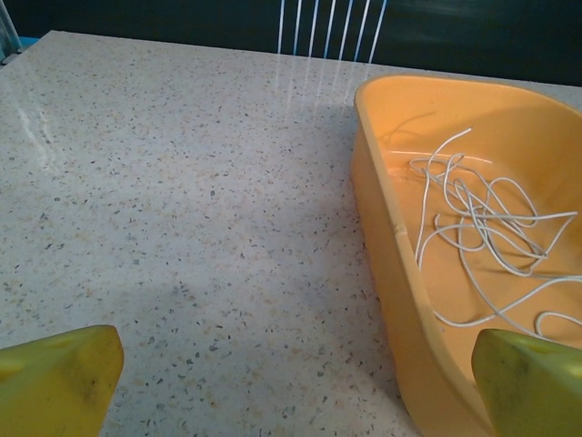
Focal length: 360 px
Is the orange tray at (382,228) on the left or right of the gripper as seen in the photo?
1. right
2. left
1
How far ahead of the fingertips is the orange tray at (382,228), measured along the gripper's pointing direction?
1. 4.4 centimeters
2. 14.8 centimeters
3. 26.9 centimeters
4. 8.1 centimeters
4
